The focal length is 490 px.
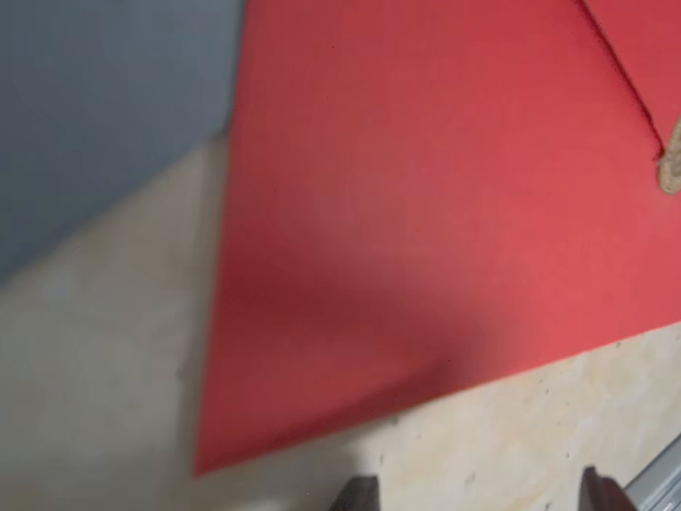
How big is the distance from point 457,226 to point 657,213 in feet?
0.239

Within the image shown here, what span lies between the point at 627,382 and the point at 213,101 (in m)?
0.156

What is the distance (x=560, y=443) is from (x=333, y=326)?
0.102m

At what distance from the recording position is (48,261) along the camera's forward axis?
0.196ft

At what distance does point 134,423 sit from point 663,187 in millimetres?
123

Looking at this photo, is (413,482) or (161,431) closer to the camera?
(161,431)

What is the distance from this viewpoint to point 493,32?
7.1 cm

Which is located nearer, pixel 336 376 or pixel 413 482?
pixel 336 376

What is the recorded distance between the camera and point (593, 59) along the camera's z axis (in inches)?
3.24

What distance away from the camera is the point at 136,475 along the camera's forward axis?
76 mm

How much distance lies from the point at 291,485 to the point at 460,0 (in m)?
0.079

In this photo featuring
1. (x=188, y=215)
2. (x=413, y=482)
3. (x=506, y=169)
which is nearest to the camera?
(x=188, y=215)

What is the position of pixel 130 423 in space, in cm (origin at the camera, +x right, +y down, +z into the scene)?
(-2.5, 1.9, 7.2)

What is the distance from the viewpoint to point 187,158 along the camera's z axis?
6.1 centimetres

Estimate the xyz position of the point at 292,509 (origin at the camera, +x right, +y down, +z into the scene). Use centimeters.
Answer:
(-0.7, 4.1, 9.4)

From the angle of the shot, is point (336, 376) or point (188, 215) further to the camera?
point (336, 376)

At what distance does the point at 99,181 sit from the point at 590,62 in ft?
0.262

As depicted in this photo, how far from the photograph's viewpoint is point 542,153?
0.086m

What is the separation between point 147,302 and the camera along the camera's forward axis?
0.066 meters

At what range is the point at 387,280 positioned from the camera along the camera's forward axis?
0.083 metres

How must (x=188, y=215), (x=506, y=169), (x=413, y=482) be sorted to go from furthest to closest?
(x=413, y=482) → (x=506, y=169) → (x=188, y=215)

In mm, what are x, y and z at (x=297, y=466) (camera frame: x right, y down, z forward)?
(-6, 33, 91)

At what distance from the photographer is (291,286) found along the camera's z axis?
0.245ft
